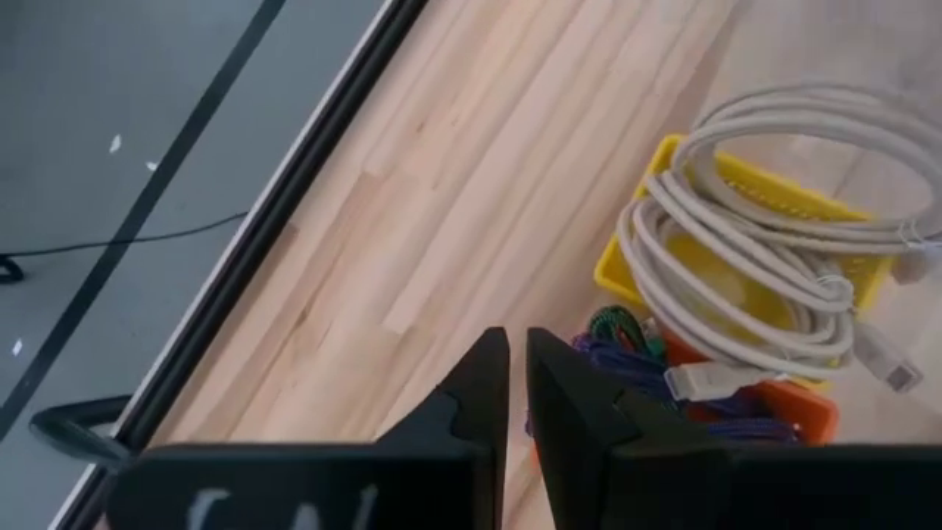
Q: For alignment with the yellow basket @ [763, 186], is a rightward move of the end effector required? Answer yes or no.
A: Yes
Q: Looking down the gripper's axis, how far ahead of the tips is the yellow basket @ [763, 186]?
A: Approximately 21.7 cm.
